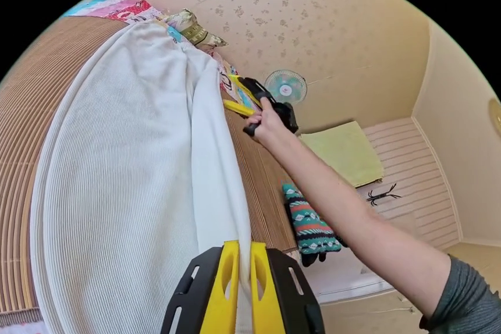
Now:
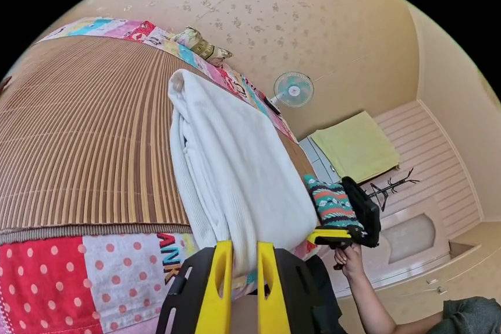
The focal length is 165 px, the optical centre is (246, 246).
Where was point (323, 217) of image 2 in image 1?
[299, 232]
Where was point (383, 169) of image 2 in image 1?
[365, 180]
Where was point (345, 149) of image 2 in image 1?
[329, 157]
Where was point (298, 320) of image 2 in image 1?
on the gripper
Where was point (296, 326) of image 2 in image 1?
on the gripper
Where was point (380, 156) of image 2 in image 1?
[364, 168]
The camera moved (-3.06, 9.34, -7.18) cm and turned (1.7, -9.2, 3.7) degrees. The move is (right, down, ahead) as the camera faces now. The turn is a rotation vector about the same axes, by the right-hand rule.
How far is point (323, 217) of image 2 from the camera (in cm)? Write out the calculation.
Same point in image 1: (299, 232)
Lens distortion: too large to triangulate
Depth ~ 85.9 cm
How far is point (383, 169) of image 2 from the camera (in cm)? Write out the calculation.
Same point in image 1: (365, 180)
Lens distortion: too large to triangulate
Depth ~ 157.1 cm
